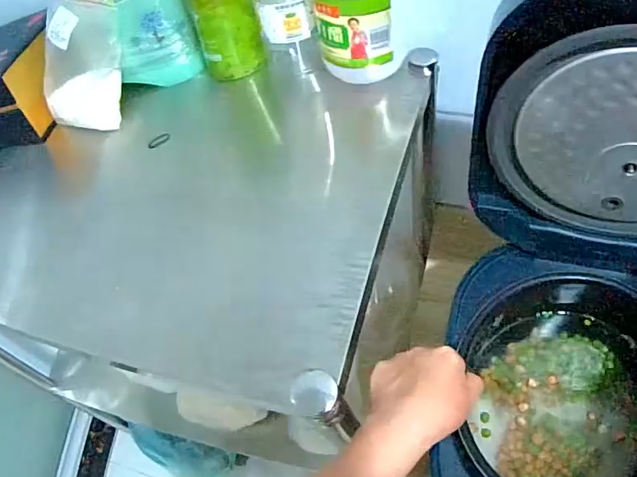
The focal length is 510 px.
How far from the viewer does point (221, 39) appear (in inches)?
19.86

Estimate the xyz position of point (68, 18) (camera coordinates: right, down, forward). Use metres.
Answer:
(-0.294, -0.254, 0.482)

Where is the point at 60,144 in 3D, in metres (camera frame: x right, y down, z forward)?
(-0.328, -0.128, 0.570)

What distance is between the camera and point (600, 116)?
311mm

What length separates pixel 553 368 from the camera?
0.480 m

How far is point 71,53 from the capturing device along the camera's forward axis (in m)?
0.509

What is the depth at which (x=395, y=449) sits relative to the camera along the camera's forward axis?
31.5 cm

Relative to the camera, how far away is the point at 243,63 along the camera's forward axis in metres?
0.535

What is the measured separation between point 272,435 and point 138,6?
74.7cm

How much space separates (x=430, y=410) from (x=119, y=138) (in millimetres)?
459

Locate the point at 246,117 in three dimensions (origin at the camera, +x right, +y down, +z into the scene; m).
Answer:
(-0.087, -0.140, 0.569)

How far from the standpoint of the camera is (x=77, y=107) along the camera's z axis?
54.2cm

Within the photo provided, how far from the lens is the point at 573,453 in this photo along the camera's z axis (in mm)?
429

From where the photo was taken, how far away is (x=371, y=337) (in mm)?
710
